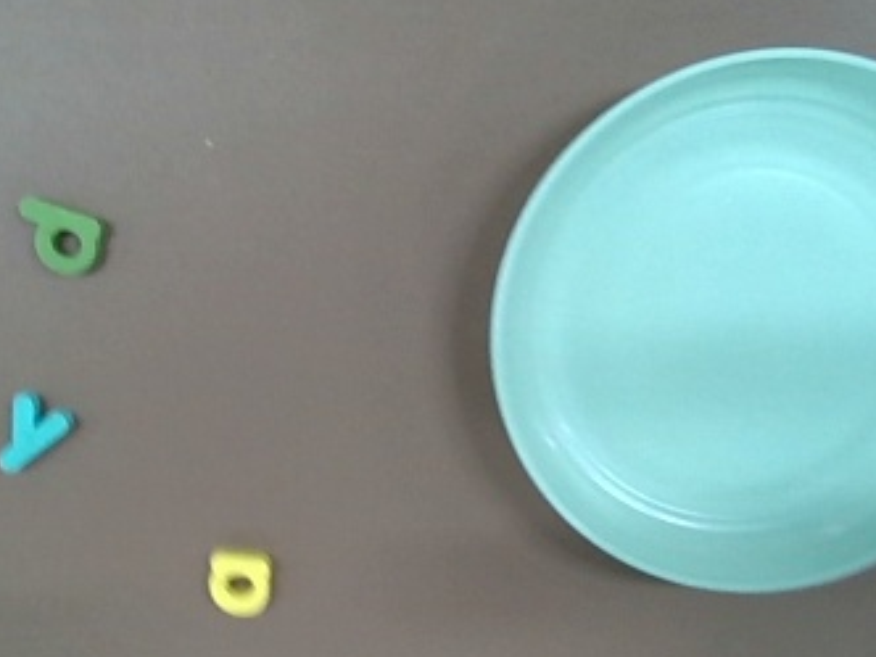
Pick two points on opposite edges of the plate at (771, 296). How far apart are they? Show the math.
Real span ~ 19.8 cm
Opposite edges: (770, 51), (770, 589)
Span in the image = 589 - 51 = 538 px
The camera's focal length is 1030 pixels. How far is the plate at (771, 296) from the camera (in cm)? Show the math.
Depth = focal length * real span / span in the image = 1030 * 19.8 / 538 = 37.9 cm
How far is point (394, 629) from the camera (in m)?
0.43
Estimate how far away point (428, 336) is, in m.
0.40
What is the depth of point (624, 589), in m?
0.42
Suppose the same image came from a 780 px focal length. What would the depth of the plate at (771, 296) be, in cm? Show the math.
Depth = focal length * real span / span in the image = 780 * 19.8 / 538 = 28.7 cm
